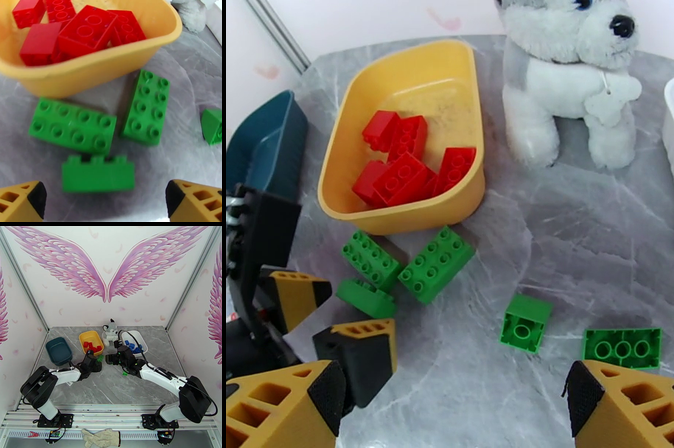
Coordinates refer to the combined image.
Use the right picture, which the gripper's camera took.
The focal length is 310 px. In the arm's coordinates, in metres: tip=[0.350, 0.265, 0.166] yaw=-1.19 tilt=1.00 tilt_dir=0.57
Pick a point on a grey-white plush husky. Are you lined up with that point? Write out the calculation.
Grey-white plush husky: at (563, 81)
Going straight down, the gripper lands at: (510, 377)
Error right in the image ≈ 0.073 m
Error up in the image ≈ 0.200 m
Image right, in the arm's axes = (cos(yaw), sin(yaw)) = (cos(-1.19), sin(-1.19)) = (0.372, -0.928)
Image up, in the arm's axes = (-sin(yaw), cos(yaw)) = (0.928, 0.372)
Move = error right · image right + error up · image up = 0.073 · (0.372, -0.928) + 0.200 · (0.928, 0.372) = (0.213, 0.007) m
Goal = tip + move = (0.350, 0.265) + (0.213, 0.007) = (0.563, 0.272) m
Distance to move = √(0.213² + 0.007²) = 0.213 m
Lined up (within 0.02 m)? 0.213 ≥ 0.02, so no
